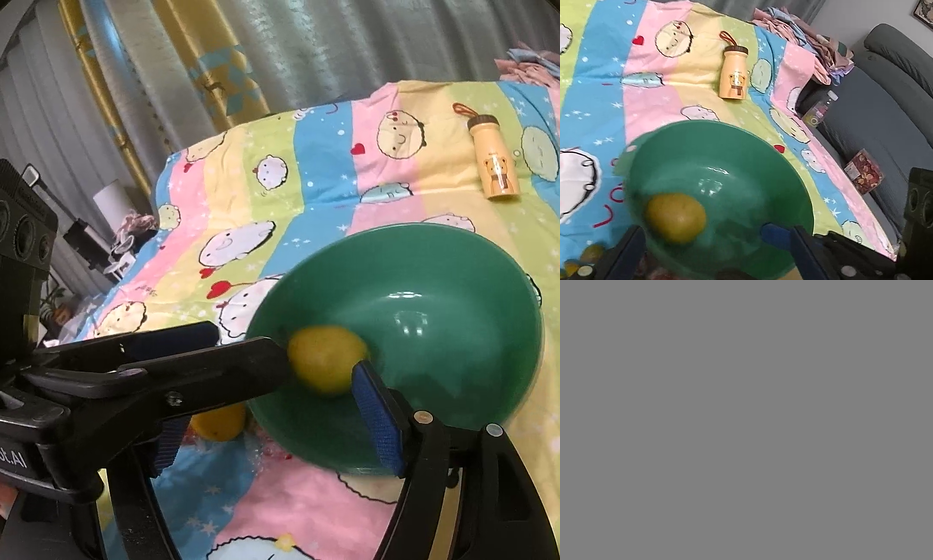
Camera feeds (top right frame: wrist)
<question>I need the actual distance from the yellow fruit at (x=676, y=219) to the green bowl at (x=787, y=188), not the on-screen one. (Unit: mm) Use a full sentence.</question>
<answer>Taking depth into account, the yellow fruit at (x=676, y=219) and the green bowl at (x=787, y=188) are 154 millimeters apart.</answer>
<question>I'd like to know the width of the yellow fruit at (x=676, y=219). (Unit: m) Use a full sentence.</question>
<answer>The breadth of the yellow fruit at (x=676, y=219) is about 0.062 meters.</answer>
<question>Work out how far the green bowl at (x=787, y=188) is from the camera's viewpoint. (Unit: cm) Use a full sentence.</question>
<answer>The green bowl at (x=787, y=188) is at a depth of 26.9 centimeters.</answer>
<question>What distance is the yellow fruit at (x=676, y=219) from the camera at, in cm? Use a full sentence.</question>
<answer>The estimated depth of the yellow fruit at (x=676, y=219) from the camera is 19.0 centimeters.</answer>
